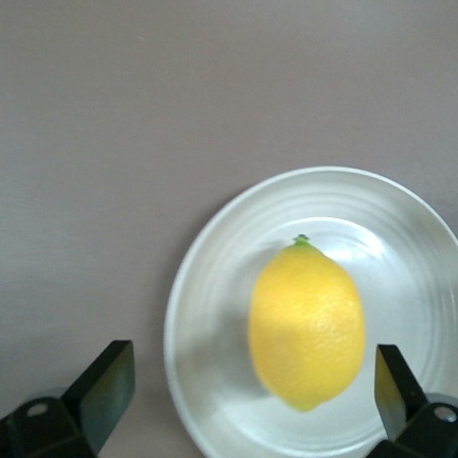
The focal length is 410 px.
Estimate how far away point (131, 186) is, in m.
0.245
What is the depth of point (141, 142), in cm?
24.9
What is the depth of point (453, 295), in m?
0.255
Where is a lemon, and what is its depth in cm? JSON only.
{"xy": [306, 319], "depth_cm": 19.3}
